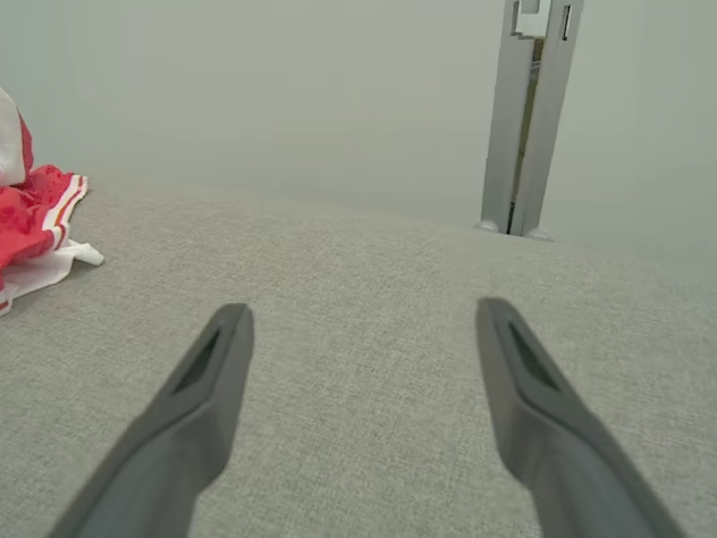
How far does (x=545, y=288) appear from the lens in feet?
1.16

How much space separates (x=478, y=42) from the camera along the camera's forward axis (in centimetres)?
64.9

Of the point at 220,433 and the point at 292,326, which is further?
the point at 292,326

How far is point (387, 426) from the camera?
250 millimetres

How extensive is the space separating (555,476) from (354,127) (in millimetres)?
717

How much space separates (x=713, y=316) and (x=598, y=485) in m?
0.32

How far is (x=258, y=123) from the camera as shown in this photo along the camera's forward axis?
31.88 inches

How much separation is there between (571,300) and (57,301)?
312 mm

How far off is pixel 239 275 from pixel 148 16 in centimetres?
61.5

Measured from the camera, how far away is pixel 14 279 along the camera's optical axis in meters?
0.34

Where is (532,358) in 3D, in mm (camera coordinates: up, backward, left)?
(-15, -92, -28)

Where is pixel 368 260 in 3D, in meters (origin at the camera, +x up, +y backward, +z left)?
(0.005, -0.380, -0.006)

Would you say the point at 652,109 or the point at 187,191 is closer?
the point at 187,191

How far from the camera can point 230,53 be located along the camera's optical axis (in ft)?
2.54

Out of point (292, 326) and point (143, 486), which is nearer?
point (143, 486)

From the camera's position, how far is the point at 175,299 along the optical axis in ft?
1.10

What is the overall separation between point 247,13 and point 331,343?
0.59 m

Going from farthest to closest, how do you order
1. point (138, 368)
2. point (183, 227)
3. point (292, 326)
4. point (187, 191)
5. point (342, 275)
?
point (187, 191) > point (183, 227) > point (342, 275) > point (292, 326) > point (138, 368)

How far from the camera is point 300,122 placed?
783 mm

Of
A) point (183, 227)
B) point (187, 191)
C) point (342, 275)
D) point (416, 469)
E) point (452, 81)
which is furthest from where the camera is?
point (452, 81)

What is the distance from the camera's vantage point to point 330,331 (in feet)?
1.01

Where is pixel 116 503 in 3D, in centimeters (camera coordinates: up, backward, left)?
(-2.8, -6.5, 2.9)

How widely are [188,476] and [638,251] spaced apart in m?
0.71
